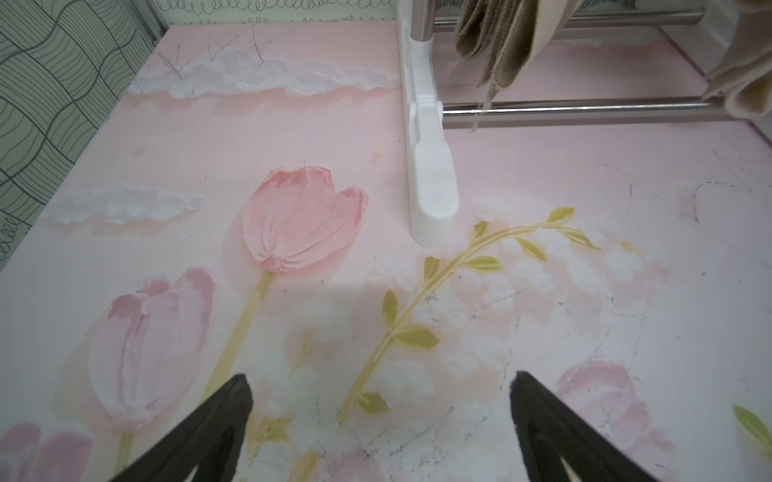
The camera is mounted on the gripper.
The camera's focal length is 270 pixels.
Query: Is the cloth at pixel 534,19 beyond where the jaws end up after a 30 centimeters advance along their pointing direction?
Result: nope
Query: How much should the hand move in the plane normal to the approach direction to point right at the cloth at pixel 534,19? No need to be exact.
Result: To line the gripper up with the cloth at pixel 534,19 in its own frame, it should move 10 centimeters to the right and 13 centimeters up.
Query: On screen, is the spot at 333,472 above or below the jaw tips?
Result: In the image, the spot at 333,472 is below the jaw tips.
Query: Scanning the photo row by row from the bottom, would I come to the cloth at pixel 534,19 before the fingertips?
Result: Nope.
